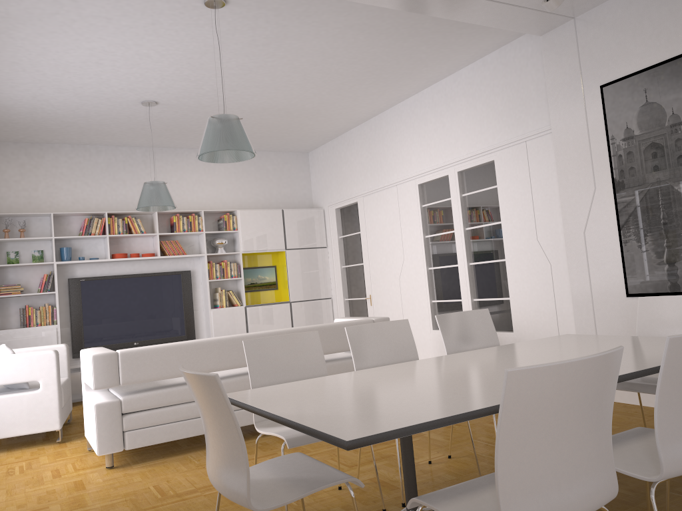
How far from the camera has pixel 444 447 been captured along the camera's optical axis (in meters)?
4.10

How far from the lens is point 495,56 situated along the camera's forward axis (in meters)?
6.23

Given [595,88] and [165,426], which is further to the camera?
[595,88]

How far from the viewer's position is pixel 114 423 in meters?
4.31

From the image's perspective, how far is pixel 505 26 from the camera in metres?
5.21

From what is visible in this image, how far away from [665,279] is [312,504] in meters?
3.16

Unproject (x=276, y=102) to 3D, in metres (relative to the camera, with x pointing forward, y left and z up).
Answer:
(7.28, 0.80, 1.73)

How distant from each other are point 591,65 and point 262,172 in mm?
5761

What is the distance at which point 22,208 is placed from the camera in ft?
25.9

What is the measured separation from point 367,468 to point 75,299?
18.5 ft

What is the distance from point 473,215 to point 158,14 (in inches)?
152

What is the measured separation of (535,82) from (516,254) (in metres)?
1.72

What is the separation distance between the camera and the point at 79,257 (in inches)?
313

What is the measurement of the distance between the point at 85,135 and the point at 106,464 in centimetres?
502

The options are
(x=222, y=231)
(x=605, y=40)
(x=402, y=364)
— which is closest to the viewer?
(x=402, y=364)

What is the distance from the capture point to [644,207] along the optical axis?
15.3ft

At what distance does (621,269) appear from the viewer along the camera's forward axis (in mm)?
4871

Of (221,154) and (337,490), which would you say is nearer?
(337,490)

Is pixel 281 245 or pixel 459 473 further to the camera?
pixel 281 245

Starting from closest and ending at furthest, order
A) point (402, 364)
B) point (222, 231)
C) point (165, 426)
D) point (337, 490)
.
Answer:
point (402, 364), point (337, 490), point (165, 426), point (222, 231)

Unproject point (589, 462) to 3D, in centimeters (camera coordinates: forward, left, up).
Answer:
(171, -72, -64)

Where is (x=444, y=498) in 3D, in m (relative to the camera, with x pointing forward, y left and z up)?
(1.88, -0.33, -0.81)

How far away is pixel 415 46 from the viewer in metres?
5.93
